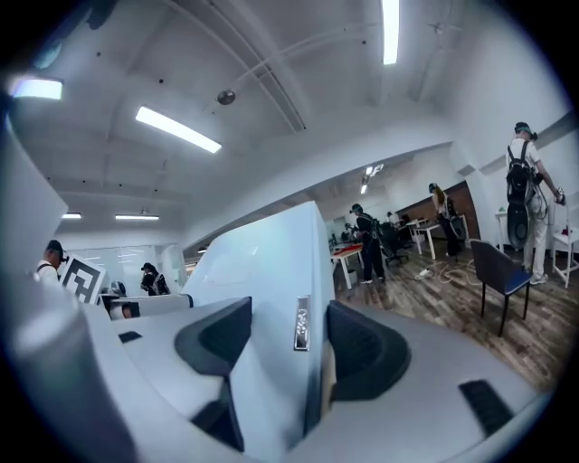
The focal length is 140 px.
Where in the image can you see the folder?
(272, 272)

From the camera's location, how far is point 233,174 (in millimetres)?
3295

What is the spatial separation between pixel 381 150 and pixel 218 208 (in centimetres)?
406.3

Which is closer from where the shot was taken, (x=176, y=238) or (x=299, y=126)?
(x=299, y=126)

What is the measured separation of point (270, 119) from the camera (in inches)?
89.97

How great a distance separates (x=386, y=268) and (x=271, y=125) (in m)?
4.40

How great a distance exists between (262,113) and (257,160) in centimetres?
109.7

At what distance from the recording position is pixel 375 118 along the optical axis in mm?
1959

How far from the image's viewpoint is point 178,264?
4369 millimetres

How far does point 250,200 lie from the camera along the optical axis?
3091 millimetres

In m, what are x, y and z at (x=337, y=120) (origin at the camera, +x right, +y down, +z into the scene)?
(0.969, -2.297, 2.256)

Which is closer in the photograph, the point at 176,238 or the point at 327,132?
the point at 327,132

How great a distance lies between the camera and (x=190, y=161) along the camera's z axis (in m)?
2.63

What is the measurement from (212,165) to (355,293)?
4495mm

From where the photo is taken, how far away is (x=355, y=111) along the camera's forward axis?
210.0 centimetres

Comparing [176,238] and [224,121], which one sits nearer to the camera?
[224,121]

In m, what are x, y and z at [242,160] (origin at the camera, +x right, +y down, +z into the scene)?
(-1.257, -1.859, 3.174)

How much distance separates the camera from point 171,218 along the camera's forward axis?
4.19 metres
